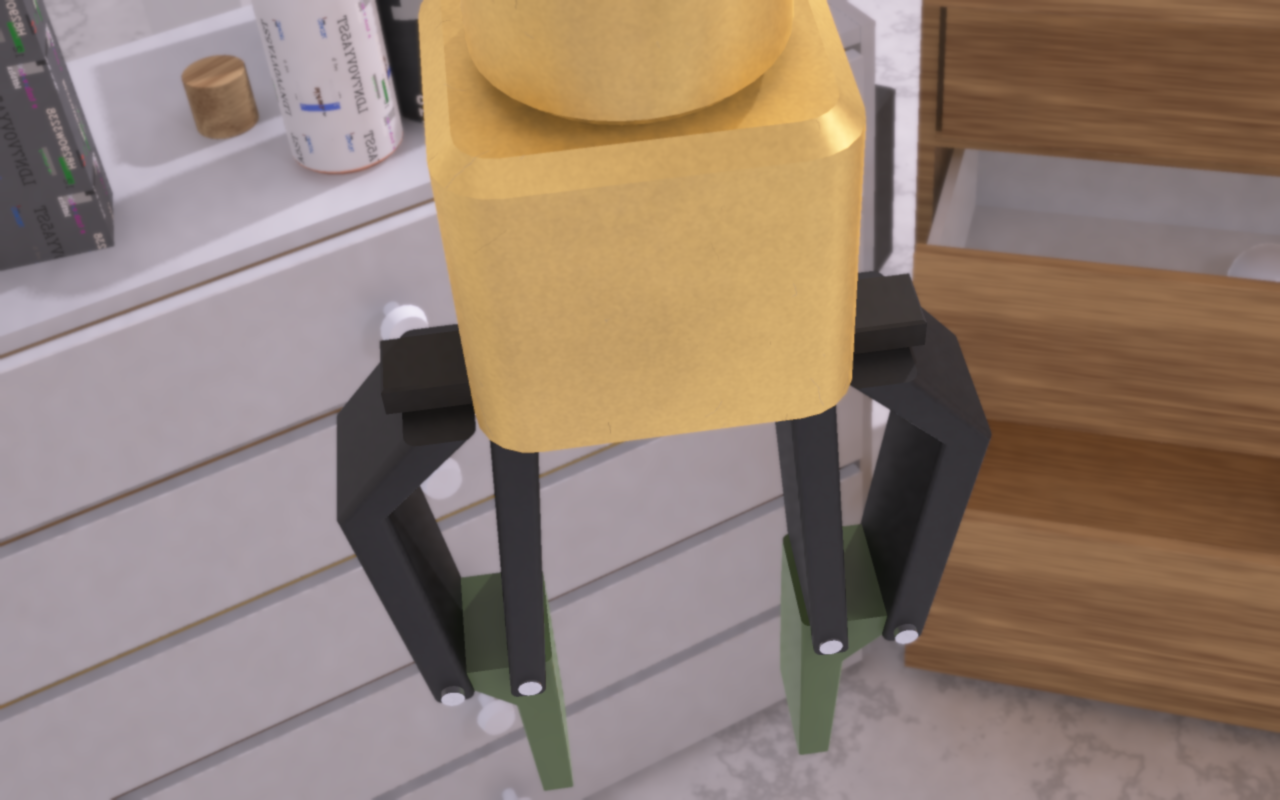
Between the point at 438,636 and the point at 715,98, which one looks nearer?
the point at 715,98

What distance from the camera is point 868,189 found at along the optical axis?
1.111 m

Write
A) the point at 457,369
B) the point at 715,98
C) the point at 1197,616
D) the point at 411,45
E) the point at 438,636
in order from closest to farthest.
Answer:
the point at 715,98 → the point at 457,369 → the point at 438,636 → the point at 411,45 → the point at 1197,616

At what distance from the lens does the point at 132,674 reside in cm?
102.7

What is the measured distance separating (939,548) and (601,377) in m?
0.093

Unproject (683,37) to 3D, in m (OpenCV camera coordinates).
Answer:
(0.005, -0.045, 0.205)

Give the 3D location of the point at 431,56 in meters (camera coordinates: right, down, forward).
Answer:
(-0.030, -0.049, 0.233)

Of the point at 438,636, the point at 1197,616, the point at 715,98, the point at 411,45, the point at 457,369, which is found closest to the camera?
the point at 715,98

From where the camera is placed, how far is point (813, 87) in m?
0.220

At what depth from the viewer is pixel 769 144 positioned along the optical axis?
215 mm

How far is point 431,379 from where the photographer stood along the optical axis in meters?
0.268

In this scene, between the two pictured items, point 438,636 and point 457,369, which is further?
point 438,636

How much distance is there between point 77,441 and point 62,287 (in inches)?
3.38

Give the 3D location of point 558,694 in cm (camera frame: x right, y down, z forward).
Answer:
(-1.6, 5.9, 32.9)

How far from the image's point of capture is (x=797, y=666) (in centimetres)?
33.8

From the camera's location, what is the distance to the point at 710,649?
4.278ft

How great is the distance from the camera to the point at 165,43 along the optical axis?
1089mm

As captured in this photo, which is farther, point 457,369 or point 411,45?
point 411,45

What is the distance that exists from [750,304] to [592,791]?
1.153 m

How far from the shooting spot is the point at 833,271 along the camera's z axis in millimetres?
232

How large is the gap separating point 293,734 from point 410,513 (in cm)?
87.9

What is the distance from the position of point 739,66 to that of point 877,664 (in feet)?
4.132

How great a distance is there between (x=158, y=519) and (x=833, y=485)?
2.475ft
